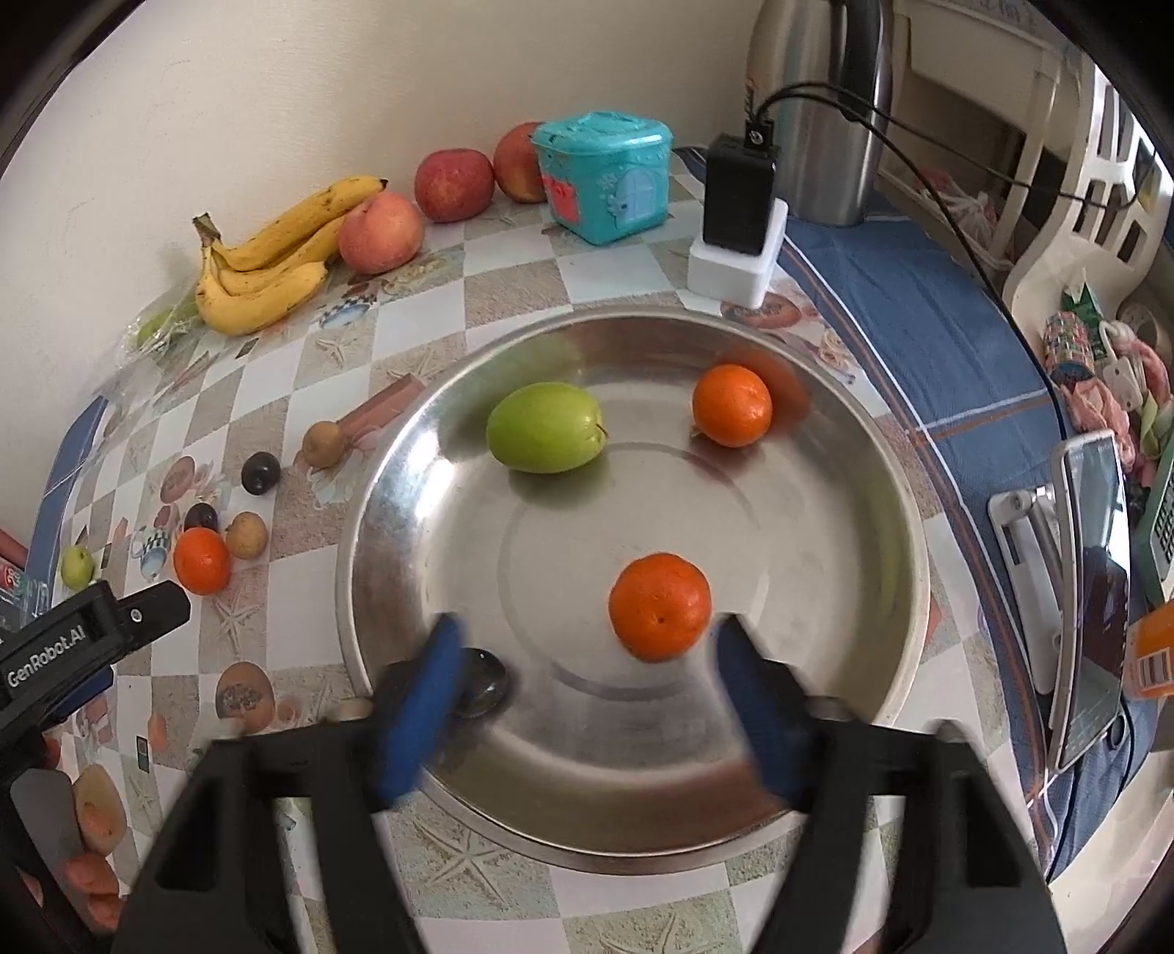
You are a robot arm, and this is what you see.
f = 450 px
- the green fruit @ (548, 428) width: 5.0cm
- greater camera distance (the green fruit @ (548, 428), the steel plate @ (613, 763)): the green fruit
- depth of the orange @ (658, 604): 14.5cm
- estimated width of the orange @ (658, 604): 3.6cm
